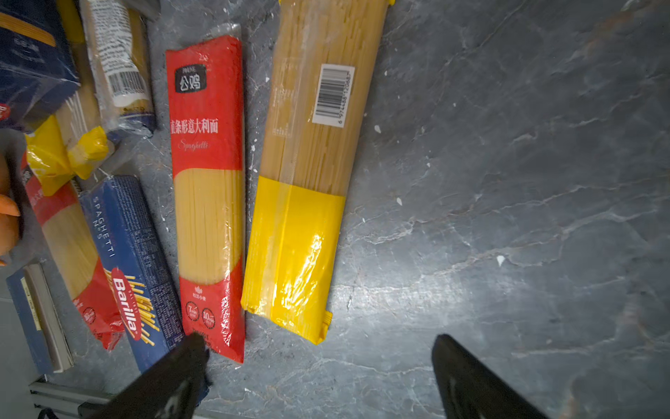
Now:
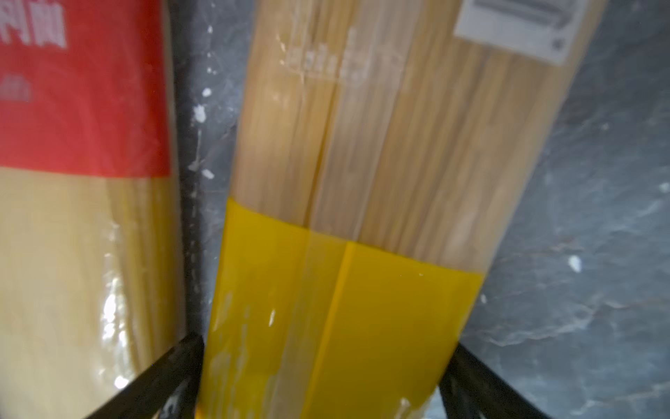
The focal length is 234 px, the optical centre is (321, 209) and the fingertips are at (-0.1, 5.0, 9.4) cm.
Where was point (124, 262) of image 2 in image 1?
[227, 199]
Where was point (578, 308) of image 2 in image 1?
[405, 223]
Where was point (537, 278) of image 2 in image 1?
[384, 209]
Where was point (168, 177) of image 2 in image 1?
[241, 170]
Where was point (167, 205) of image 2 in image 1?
[241, 180]
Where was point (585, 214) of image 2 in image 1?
[398, 178]
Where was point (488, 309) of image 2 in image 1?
[366, 225]
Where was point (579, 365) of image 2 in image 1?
[413, 254]
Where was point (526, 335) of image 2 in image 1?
[385, 238]
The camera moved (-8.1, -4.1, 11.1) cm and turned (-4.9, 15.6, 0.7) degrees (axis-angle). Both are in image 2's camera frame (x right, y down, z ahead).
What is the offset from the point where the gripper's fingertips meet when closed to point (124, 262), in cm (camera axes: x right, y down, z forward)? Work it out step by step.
In image 1: (227, 199)
Lens distortion: small
Corrected for the turn = (227, 199) rotated by (4.9, -15.6, -0.7) degrees = (140, 177)
Shift in y = 177 - 262 = -85 px
Pixels from centre = 177 - 209 = -32 px
Depth = (focal length × move down - pixels from centre × move ahead) / shift = (234 × (-4.1) - (-32) × 11.1) / (-85) = (-959.4 - (-355.2)) / (-85) = -604.2 / (-85) = 7.1 cm
Right of the camera = (x - centre x) × depth / focal length = (124 - 321) × 7.1 / 234 = -6.0 cm
Down from the camera = (y - centre y) × depth / focal length = (262 - 209) × 7.1 / 234 = 1.6 cm
From the fingertips = (right, down, depth) - fingertips = (-6.0, 1.6, 7.1) - (-0.1, 5.0, 9.4) = (-5.9, -3.4, -2.3) cm
If I closed now, would that point be between the fingertips? no
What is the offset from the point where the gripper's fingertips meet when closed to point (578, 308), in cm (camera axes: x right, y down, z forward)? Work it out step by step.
In image 1: (405, 223)
Lens distortion: small
Corrected for the turn = (405, 223) rotated by (4.9, -15.6, -0.7) degrees = (338, 202)
Shift in x = 338 - 578 = -240 px
Pixels from centre = 338 - 321 = 17 px
Depth = (focal length × move right - pixels from centre × move ahead) / shift = (234 × (-8.1) - 17 × 11.1) / (-240) = (-1895.4 - 188.7) / (-240) = -2084.1 / (-240) = 8.7 cm
Right of the camera ≈ 9.6 cm
Down from the camera ≈ 3.4 cm
From the fingertips = (right, down, depth) - fingertips = (9.6, 3.4, 8.7) - (-0.1, 5.0, 9.4) = (9.7, -1.6, -0.7) cm
If I closed now, would that point be between the fingertips? no
